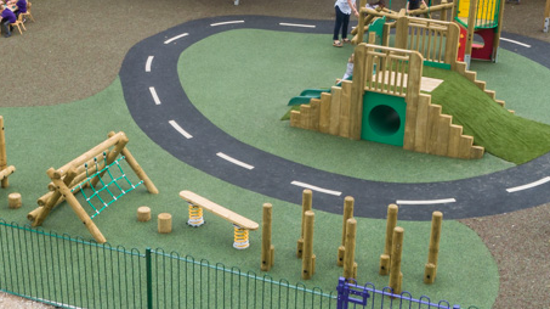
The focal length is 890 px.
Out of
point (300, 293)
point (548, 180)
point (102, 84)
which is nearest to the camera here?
point (300, 293)

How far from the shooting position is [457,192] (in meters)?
15.6

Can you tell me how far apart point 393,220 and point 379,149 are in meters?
4.49

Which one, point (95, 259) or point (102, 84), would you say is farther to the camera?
point (102, 84)

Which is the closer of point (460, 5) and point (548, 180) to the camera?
point (548, 180)

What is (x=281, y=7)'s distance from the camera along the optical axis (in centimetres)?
2598

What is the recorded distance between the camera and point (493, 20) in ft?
70.4

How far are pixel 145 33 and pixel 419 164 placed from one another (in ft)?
32.2

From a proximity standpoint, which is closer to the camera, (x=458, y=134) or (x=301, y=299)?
(x=301, y=299)

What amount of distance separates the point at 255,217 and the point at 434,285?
316 centimetres

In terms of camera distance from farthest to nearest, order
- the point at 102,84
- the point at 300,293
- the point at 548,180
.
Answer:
the point at 102,84, the point at 548,180, the point at 300,293

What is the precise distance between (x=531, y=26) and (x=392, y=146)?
9.20 metres

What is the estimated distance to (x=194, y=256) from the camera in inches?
528

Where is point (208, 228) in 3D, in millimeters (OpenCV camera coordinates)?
(-1065, 1166, 14202)

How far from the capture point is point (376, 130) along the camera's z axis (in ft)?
57.2

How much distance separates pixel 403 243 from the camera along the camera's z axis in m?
13.8

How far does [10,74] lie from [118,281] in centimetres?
941

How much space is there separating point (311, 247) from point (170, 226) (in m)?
2.57

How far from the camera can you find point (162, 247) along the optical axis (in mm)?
13544

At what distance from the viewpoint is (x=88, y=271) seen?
12.9 m

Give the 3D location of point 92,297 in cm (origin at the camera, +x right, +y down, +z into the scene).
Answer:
(-254, 200, 1237)

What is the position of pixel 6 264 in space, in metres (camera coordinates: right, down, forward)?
(-3.99, 1.65, 13.03)

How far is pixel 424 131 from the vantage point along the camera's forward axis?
1694 cm
